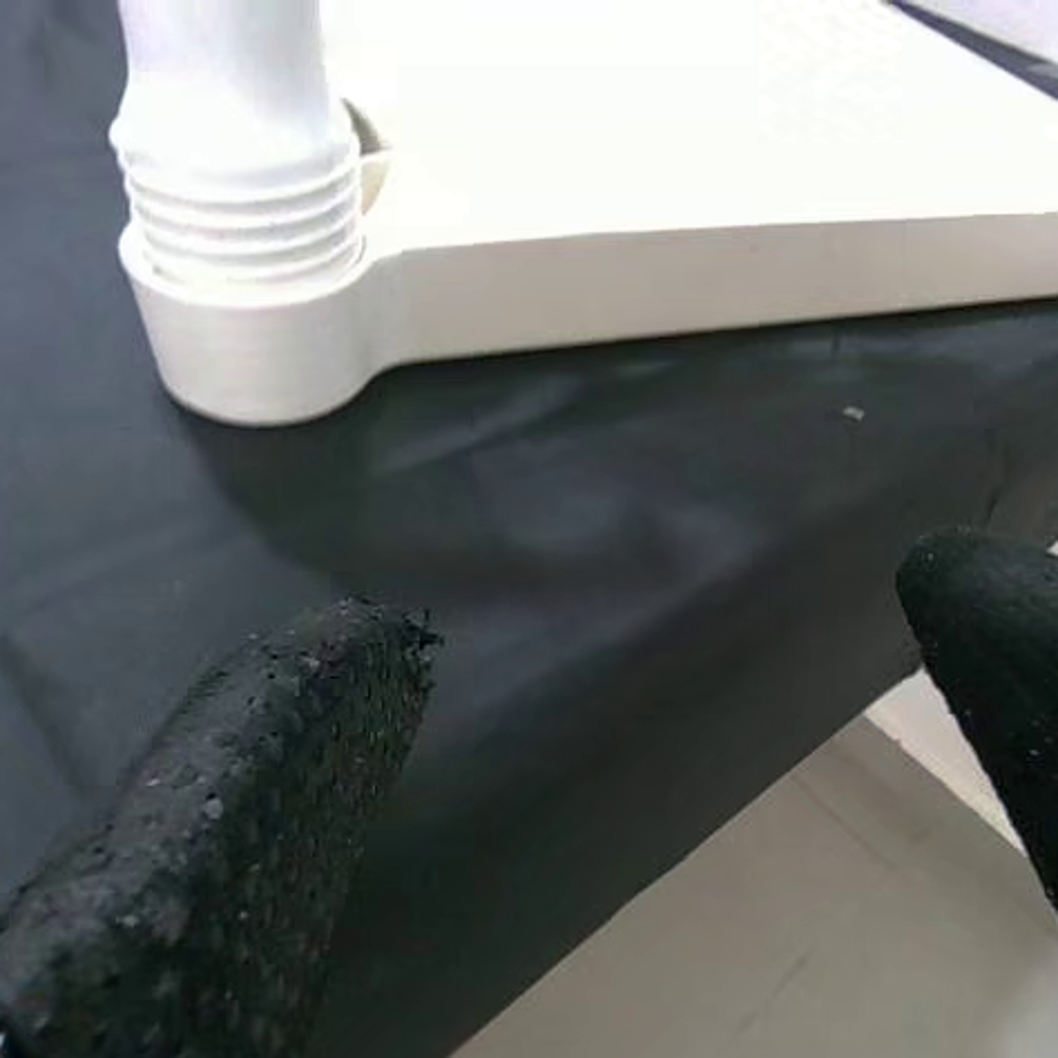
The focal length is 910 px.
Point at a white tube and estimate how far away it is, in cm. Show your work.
Location: (237, 146)
Opposite edges: (114, 142), (356, 142)
Apparent size = 356 - 114 = 242 px
Real size: about 4.7 cm
Depth = focal length * real size / apparent size = 910 * 4.7 / 242 = 17.7 cm
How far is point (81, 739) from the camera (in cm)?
15.3
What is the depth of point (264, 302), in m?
0.201
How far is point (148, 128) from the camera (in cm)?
17.1
